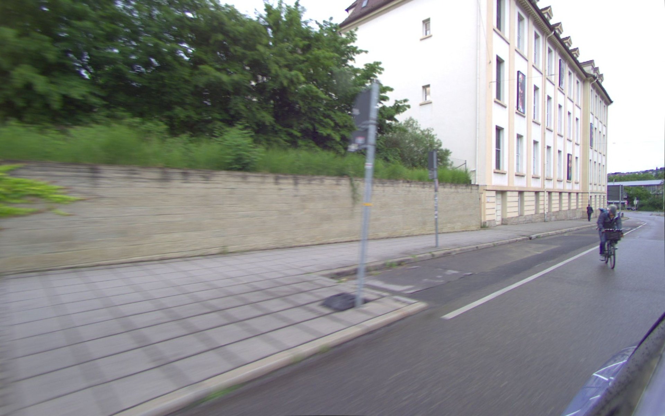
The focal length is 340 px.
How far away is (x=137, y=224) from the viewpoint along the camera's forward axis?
24.3 ft

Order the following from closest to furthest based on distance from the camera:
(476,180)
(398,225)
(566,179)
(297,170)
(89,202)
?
(89,202) → (297,170) → (398,225) → (476,180) → (566,179)

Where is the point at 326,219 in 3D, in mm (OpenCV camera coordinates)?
(-39, 483, 11394)

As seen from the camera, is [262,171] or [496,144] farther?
[496,144]

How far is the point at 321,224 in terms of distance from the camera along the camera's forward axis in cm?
1123

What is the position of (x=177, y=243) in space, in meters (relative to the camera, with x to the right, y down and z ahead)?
(-3.50, 0.88, 7.99)

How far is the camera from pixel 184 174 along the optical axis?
26.8 ft

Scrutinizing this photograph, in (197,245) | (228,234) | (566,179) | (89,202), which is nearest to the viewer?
(89,202)

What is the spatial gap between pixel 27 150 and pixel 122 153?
157cm

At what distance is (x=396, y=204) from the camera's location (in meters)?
14.3

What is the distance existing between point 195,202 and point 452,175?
1450 cm

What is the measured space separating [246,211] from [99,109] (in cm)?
490

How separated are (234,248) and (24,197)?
14.1 feet

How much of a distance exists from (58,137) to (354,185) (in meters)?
8.53

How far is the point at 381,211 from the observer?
1352cm

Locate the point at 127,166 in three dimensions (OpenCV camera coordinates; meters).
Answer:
(-4.26, -0.76, 7.30)

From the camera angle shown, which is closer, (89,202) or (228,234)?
(89,202)

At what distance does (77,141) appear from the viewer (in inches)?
277

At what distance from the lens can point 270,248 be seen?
32.0 feet

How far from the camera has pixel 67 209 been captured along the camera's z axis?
656 centimetres

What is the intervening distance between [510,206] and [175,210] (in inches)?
954

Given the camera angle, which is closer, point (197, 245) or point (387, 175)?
point (197, 245)

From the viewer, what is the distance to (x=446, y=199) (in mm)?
17380
